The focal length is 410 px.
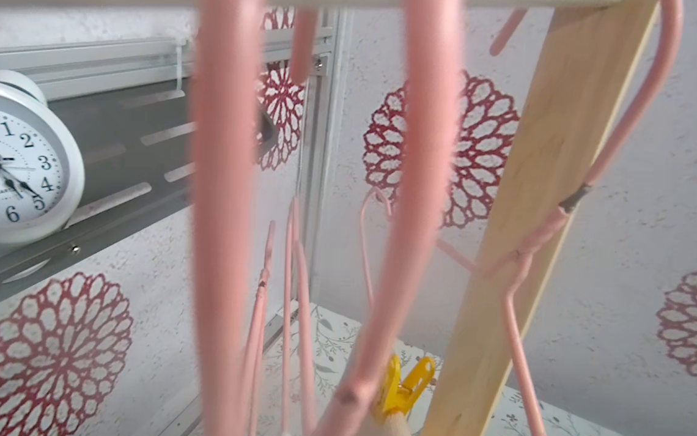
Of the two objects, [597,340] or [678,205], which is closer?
[678,205]

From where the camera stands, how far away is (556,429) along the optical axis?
1.990 ft

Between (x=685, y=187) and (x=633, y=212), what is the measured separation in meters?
0.047

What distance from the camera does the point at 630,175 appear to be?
570 millimetres

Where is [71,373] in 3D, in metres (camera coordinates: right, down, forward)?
(-0.266, 0.142, 0.338)

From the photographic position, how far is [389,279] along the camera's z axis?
0.084 meters

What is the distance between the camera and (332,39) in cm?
58.8

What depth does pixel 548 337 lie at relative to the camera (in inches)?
26.07

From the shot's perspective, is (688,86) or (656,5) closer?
(656,5)

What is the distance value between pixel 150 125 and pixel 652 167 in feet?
1.767

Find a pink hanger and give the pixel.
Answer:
(221,195)

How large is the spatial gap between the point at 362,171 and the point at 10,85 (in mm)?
535

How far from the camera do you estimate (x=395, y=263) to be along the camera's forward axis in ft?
0.266

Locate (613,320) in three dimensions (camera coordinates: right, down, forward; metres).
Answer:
(0.318, 0.124, 0.626)

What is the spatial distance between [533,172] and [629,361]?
0.557 metres

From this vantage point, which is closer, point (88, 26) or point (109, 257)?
point (88, 26)

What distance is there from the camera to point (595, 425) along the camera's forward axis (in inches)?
24.64

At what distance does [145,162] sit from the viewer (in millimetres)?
270
